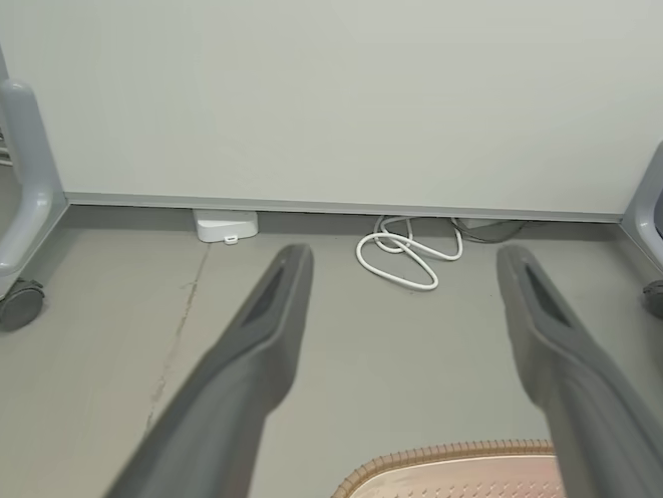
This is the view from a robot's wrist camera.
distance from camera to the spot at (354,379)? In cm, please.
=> 63.2 cm
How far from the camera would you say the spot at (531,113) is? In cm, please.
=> 68.6 cm
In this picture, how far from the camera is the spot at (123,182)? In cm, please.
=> 76.1 cm
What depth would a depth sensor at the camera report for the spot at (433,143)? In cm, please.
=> 71.9 cm
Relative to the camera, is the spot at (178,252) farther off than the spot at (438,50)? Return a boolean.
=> true
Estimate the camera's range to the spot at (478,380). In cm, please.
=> 63.1 cm
